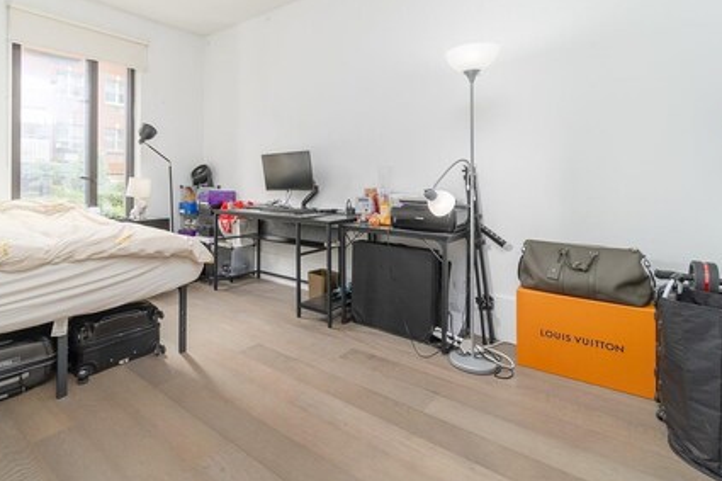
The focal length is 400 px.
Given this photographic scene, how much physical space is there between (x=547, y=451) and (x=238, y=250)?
3003mm

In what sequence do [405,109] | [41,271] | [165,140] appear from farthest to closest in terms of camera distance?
[165,140] → [405,109] → [41,271]

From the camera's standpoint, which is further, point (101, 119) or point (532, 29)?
point (101, 119)

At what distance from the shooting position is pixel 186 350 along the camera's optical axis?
2314 millimetres

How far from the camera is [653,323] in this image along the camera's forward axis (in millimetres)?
2132

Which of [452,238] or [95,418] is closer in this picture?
[95,418]

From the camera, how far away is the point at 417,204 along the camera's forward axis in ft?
8.58

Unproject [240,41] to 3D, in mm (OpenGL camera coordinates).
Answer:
(-1319, 2157, -3919)

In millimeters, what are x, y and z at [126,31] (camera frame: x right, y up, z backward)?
(-2359, 2095, -3446)

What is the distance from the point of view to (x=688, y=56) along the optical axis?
2185 mm

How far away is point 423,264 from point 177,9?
335cm

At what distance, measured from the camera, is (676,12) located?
218cm

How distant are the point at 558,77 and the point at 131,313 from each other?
2837 mm

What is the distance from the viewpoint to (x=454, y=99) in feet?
9.23

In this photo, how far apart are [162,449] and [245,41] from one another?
378cm

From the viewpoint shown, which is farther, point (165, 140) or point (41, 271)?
point (165, 140)

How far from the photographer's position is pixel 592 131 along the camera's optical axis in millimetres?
2441

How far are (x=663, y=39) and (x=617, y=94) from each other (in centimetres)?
31

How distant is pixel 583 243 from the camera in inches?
99.8

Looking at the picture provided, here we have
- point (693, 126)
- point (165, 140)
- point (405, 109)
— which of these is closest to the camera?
point (693, 126)

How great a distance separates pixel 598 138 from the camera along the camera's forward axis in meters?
2.43

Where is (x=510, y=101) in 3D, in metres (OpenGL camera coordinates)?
(0.92, 0.91, -2.63)

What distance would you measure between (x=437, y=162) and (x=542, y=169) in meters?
0.67
